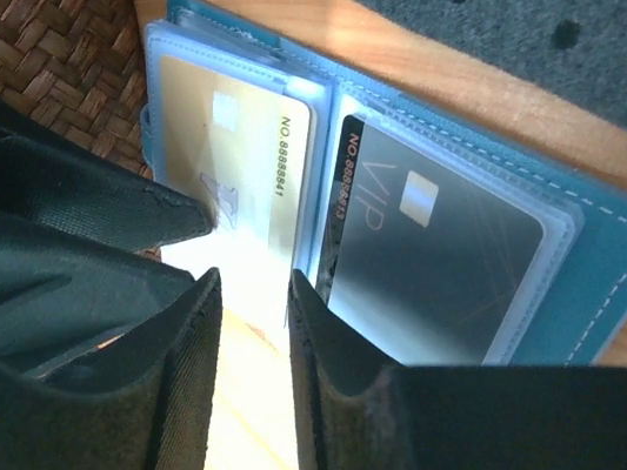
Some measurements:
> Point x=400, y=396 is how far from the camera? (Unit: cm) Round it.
4 centimeters.
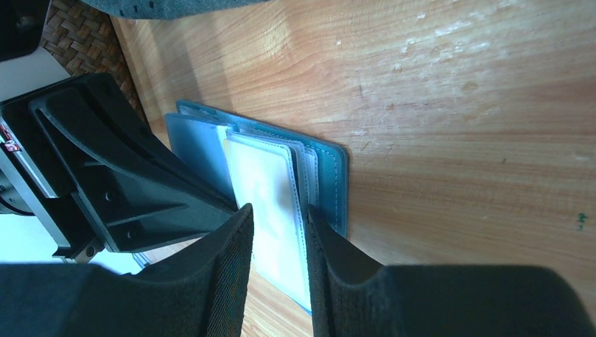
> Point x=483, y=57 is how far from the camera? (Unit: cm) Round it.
8 centimeters.
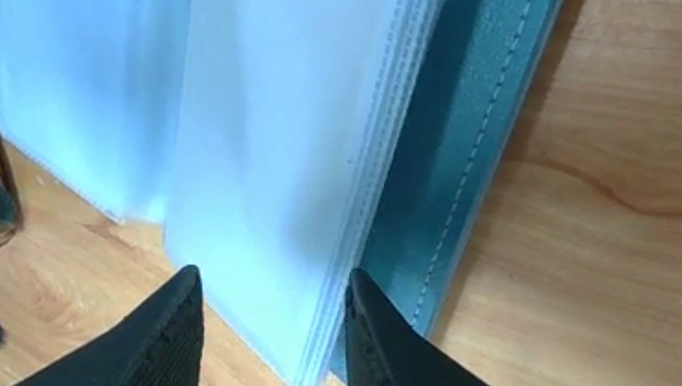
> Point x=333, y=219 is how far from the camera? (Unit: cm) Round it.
15 centimeters.
